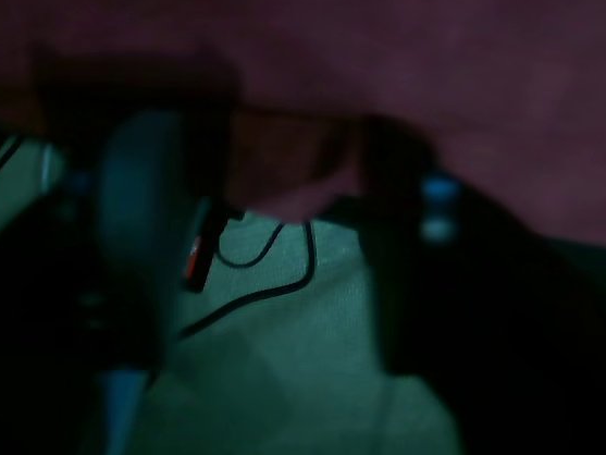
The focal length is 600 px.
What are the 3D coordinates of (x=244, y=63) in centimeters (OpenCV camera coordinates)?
(-1.0, -2.9, 10.3)

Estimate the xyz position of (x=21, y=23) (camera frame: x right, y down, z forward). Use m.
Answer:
(-0.052, -0.037, 0.105)

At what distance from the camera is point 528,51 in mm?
112

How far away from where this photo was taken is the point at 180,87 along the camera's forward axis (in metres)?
0.104

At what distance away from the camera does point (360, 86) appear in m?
0.105

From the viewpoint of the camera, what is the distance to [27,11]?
10.4 centimetres

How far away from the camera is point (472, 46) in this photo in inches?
4.35

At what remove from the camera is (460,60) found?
0.109 m

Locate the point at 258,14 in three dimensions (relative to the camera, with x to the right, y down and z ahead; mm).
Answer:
(-8, -37, 103)

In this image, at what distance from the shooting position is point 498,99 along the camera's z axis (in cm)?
10.9

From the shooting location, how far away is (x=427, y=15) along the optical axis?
0.110 m

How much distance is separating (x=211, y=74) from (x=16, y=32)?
0.123 feet

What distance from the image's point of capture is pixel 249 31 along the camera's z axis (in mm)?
102

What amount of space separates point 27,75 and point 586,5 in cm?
10.4
